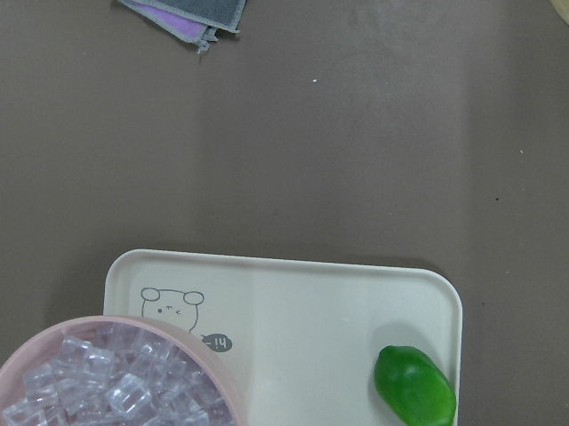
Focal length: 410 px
Q1. What's the distance from my viewpoint to the spot at [353, 295], in inches?
A1. 13.8 in

Q2. Say the depth of the spot at [26, 406]. Use inches.
A2. 12.0 in

Q3. Find the real distance, not the image one, between the spot at [353, 295] and the spot at [48, 366]. Use inches.
A3. 9.6 in

Q4. How far does the camera sit from the spot at [425, 244], in inches?
A4. 13.6 in

Q5. Estimate, in the real 3D scene, the distance from the spot at [32, 289] to the spot at [26, 406]. Use inches.
A5. 5.0 in

